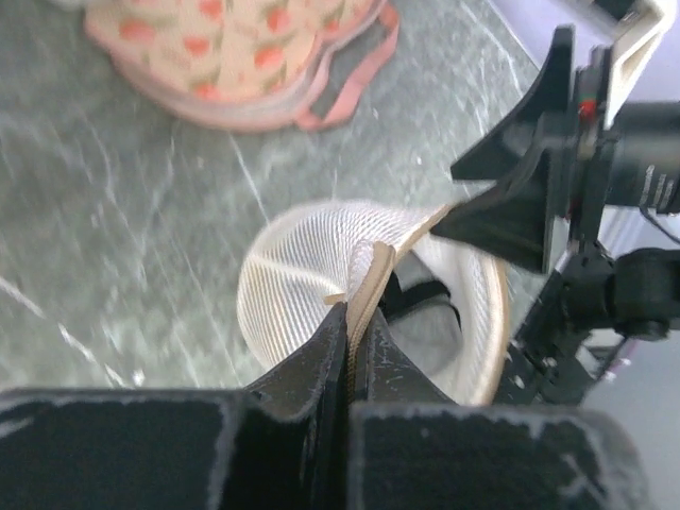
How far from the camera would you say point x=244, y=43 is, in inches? 16.1 inches from the camera.
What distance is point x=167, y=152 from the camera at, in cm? Roughly 39.0 centimeters from the viewpoint.
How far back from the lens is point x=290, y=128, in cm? Somewhere near 43.8 centimeters.
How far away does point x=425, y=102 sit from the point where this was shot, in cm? About 51.0 centimeters.
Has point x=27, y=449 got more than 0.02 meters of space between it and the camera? Yes
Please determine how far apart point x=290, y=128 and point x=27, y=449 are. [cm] Around 42.6 centimeters.
